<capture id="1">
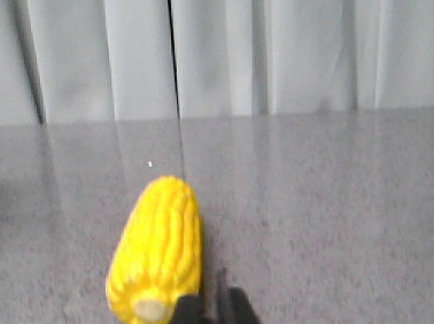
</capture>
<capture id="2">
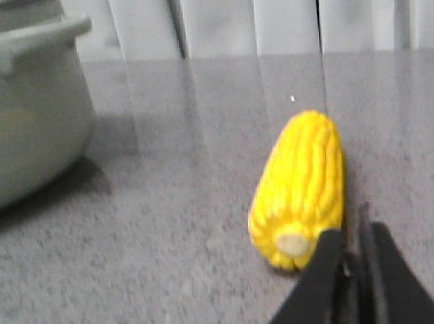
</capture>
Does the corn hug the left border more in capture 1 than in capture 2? yes
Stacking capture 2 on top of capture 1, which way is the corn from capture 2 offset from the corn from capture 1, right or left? right
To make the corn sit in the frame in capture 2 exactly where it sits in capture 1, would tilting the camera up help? yes
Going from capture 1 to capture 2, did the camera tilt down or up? down
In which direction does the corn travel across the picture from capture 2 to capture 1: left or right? left
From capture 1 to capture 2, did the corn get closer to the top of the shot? yes
